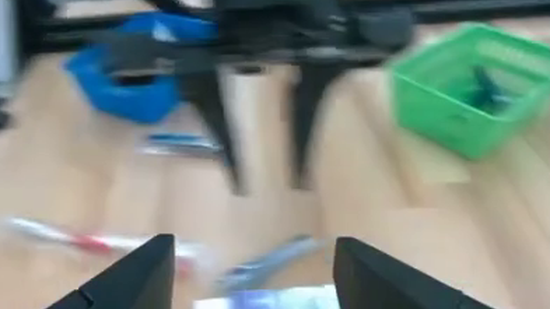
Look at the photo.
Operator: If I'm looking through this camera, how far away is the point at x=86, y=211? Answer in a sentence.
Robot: The estimated depth of the point at x=86, y=211 from the camera is 37.4 cm.
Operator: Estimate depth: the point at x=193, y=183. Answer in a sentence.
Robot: The range from the camera to the point at x=193, y=183 is 40.2 cm.
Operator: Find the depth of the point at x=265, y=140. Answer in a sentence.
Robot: The camera sees the point at x=265, y=140 at a depth of 45.3 cm.
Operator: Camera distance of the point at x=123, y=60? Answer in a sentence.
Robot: Seen from the camera, the point at x=123, y=60 lies at a depth of 24.3 cm.
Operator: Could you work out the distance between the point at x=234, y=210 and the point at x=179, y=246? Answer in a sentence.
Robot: From the point at x=234, y=210 to the point at x=179, y=246 it is 5.7 cm.
